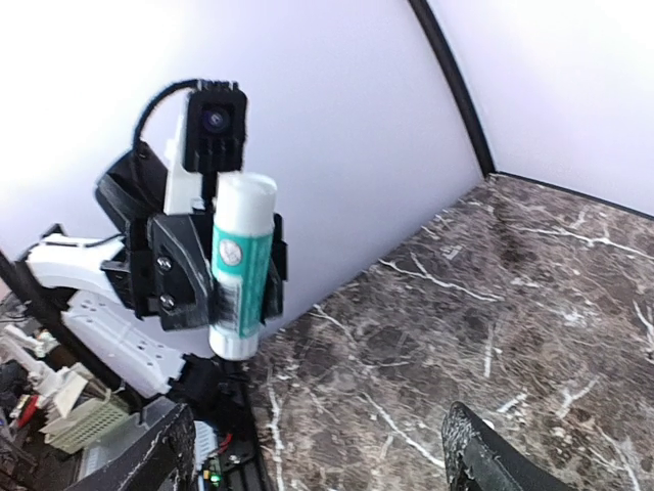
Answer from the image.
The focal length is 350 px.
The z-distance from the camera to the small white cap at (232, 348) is 14.9 cm.
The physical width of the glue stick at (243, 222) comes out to 2.2 cm.
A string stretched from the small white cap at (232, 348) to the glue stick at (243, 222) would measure 6.1 cm.
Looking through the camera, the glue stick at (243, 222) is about 12.3 cm away.
